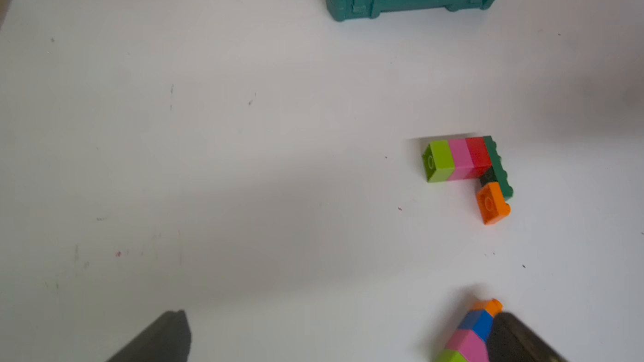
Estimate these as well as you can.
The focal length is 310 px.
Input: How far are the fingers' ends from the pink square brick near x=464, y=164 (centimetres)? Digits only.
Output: 24.7
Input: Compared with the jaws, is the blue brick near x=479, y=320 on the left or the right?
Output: right
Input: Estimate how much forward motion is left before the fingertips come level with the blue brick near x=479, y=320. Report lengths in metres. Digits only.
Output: 0.106
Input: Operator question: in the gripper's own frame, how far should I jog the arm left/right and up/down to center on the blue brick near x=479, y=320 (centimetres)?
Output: right 11.8; down 14.1
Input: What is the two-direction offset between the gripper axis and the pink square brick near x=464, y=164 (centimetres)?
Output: right 12.6; down 5.9
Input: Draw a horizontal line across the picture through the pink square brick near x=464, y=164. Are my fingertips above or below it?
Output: below
